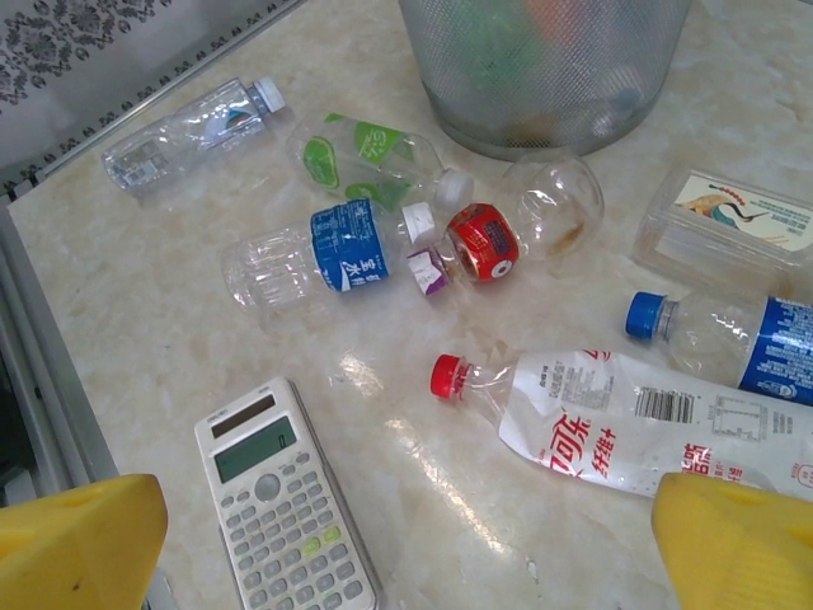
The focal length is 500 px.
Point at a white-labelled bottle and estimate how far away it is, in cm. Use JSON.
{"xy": [224, 117], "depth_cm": 49.8}
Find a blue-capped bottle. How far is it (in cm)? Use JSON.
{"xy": [750, 343], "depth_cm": 27.7}
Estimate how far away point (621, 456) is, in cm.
28.0
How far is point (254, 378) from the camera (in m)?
0.389
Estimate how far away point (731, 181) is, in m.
0.314
